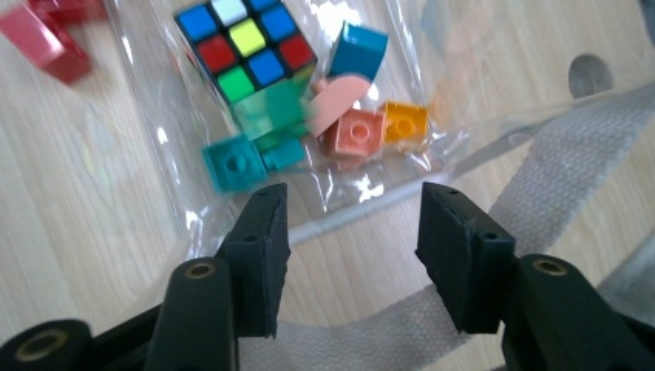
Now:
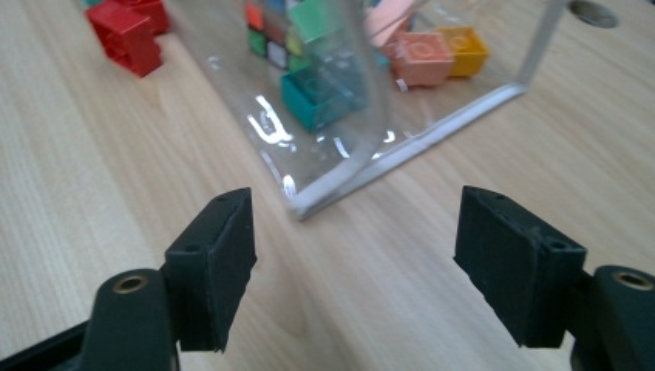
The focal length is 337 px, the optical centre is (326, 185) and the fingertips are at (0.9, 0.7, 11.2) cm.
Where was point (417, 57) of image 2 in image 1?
[348, 144]
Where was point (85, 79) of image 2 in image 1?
[10, 85]
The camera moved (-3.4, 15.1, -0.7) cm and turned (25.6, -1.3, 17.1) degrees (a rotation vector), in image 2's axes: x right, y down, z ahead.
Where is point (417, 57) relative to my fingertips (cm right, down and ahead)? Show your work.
Same point in image 1: (348, 144)
Lens distortion: small
With the camera's turn undone = (348, 144) rotated by (-25.6, 1.3, -17.1) degrees = (367, 290)
Disparity in y = 290 - 57 = 233 px
Pixels from centre = 290 - 185 = 105 px
Depth = (focal length × move down - pixels from centre × move ahead) / disparity = (337 × 15.1 - 105 × (-0.7)) / 233 = (5088.7 - (-73.5)) / 233 = 5162.2 / 233 = 22.2 cm
Right of the camera = (x - centre x) × depth / focal length = (417 - 326) × 22.2 / 337 = 6.0 cm
Down from the camera = (y - centre y) × depth / focal length = (57 - 185) × 22.2 / 337 = -8.4 cm
From the fingertips = (right, down, depth) - fingertips = (6.0, -8.4, 22.2) - (0.9, 0.7, 11.2) = (5.1, -9.1, 11.0) cm
Would the fingertips close on that exact spot? no
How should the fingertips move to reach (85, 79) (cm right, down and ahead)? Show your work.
Same point in image 1: (10, 85)
Lens distortion: small
With the camera's turn undone = (10, 85) rotated by (-25.6, 1.3, -17.1) degrees = (22, 334)
Disparity in y = 334 - 79 = 255 px
Pixels from centre = 334 - 185 = 149 px
Depth = (focal length × move down - pixels from centre × move ahead) / disparity = (337 × 15.1 - 149 × (-0.7)) / 255 = (5088.7 - (-104.3)) / 255 = 5193 / 255 = 20.4 cm
Right of the camera ≈ -14.8 cm
Down from the camera ≈ -6.5 cm
From the fingertips = (right, down, depth) - fingertips = (-14.8, -6.5, 20.4) - (0.9, 0.7, 11.2) = (-15.7, -7.2, 9.2) cm
Would the fingertips close on that exact spot? no
